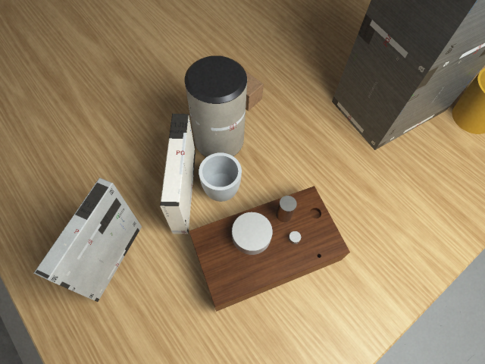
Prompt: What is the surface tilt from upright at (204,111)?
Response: 0°

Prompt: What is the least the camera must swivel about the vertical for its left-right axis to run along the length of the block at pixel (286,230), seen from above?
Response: 22°

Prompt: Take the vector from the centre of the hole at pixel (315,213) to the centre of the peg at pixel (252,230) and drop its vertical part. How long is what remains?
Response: 3 in

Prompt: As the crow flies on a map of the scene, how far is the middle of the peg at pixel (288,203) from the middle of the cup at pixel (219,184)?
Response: 4 in

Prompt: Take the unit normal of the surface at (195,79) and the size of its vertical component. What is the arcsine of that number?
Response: 90°

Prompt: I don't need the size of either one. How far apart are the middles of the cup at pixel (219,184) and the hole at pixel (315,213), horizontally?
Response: 5 in

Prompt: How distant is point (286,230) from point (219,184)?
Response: 4 in

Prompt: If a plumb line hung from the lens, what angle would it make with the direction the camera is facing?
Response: 27°

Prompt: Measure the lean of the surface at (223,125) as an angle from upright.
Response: 0°

